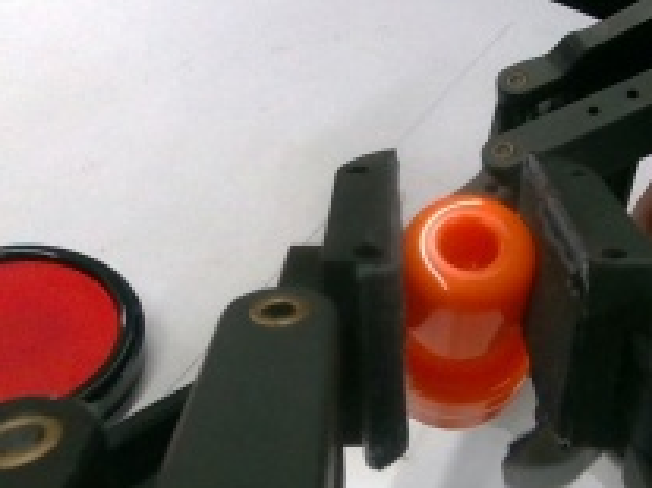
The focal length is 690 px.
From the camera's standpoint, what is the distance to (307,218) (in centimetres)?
26.8

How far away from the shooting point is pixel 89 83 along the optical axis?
0.313m

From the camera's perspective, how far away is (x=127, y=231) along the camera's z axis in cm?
25.1

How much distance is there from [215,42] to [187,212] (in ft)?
0.423

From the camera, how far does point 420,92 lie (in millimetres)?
350

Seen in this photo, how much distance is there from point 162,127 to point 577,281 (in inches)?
9.65

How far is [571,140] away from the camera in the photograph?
15.3 cm

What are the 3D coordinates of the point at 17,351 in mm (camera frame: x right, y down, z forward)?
(-83, 29, 196)

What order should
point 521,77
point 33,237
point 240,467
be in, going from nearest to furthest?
point 240,467, point 521,77, point 33,237

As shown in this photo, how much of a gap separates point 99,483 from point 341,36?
34.8 centimetres

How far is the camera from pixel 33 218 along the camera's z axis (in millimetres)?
249

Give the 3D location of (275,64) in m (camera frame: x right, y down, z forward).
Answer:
(-0.024, -0.089, 0.349)

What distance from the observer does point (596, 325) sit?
0.076 metres

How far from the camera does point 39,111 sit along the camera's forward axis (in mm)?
293

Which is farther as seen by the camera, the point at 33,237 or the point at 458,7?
the point at 458,7

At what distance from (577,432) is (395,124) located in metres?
0.257

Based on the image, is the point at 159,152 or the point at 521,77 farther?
the point at 159,152

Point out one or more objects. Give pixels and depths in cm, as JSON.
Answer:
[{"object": "orange stamp", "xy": [467, 313], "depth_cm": 9.1}]
